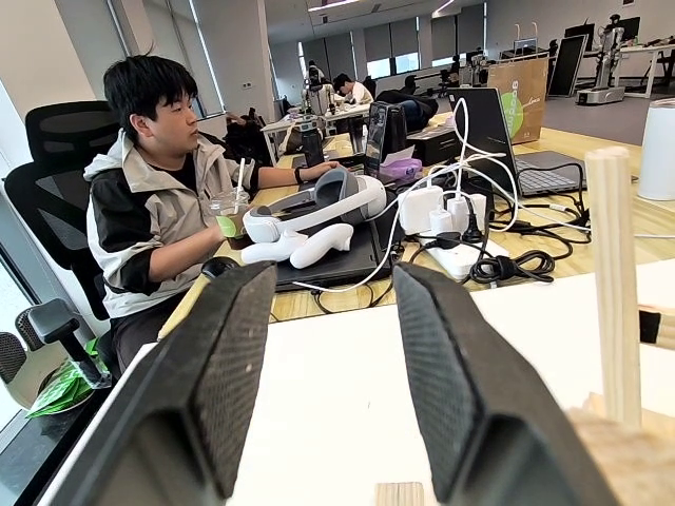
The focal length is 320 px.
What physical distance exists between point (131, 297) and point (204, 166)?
0.44m

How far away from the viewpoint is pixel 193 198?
37.16 inches

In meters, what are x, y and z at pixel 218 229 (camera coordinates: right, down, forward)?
(-0.316, -0.087, 0.873)

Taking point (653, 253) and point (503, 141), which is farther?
point (503, 141)

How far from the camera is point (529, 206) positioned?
0.68 m

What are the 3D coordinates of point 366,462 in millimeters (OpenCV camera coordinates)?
(28, 176, 280)

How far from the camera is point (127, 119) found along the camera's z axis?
829 millimetres

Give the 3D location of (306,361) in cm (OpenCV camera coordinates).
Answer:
(-3.6, 12.6, 40.1)

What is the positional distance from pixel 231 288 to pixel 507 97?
137.0 centimetres

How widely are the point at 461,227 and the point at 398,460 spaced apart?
1.284 ft

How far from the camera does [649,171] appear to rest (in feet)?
1.97

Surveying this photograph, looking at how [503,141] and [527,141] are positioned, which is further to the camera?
[527,141]

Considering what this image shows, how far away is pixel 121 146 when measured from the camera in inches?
33.91

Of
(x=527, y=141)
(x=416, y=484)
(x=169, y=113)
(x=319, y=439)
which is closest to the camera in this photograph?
(x=416, y=484)

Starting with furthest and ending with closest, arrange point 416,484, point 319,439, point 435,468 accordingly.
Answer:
point 319,439 → point 416,484 → point 435,468

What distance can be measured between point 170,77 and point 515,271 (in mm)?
909

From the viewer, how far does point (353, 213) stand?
0.64m

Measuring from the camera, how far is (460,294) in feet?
0.23

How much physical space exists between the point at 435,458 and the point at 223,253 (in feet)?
2.55

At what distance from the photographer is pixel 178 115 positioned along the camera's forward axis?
864mm

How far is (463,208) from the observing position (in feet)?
1.77

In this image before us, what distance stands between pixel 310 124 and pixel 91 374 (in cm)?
111.2

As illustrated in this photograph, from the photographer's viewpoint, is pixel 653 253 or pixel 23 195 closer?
pixel 653 253
